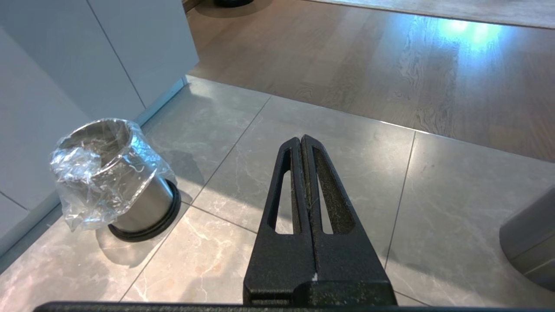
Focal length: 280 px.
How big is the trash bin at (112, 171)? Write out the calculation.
True size ≈ 35.0 cm
Edges: (98, 120), (131, 240)
Apparent size = √((131 - 98)² + (240 - 120)²) = 124 px
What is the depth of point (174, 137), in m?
1.065
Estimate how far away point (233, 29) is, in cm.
157.2
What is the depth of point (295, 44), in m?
1.431
